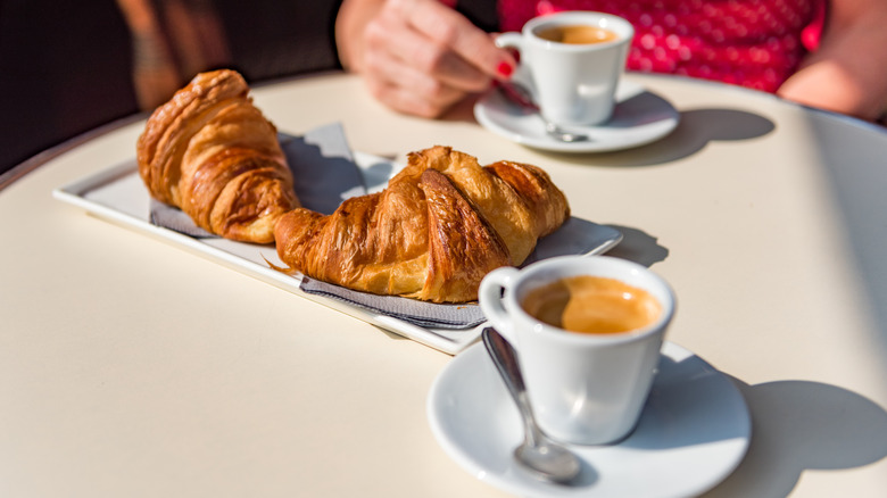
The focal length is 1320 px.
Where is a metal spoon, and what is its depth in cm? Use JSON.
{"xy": [533, 438], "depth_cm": 49.1}
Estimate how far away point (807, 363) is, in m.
0.56
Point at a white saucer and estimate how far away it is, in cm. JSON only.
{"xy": [606, 137], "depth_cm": 78.9}
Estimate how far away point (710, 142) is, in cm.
79.1
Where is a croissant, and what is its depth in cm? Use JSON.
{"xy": [427, 227], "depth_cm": 60.8}
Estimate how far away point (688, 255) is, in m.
0.65
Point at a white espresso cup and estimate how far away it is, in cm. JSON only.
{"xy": [579, 360], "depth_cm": 47.5}
